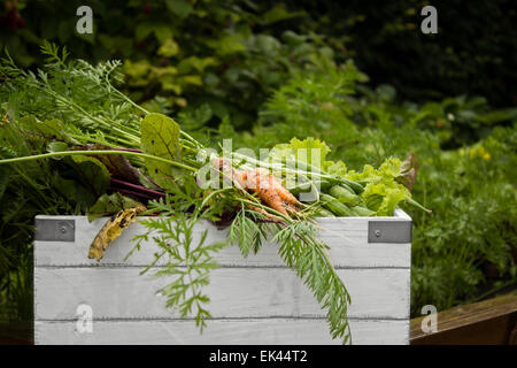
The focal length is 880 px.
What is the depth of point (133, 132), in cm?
131.8
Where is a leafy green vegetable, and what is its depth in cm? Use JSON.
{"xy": [161, 147], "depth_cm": 117.0}
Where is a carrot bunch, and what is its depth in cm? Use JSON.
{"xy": [260, 188], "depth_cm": 116.6}
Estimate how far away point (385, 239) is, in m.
1.163
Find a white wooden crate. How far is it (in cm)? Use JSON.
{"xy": [231, 289], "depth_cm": 116.3}
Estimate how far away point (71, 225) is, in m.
1.150
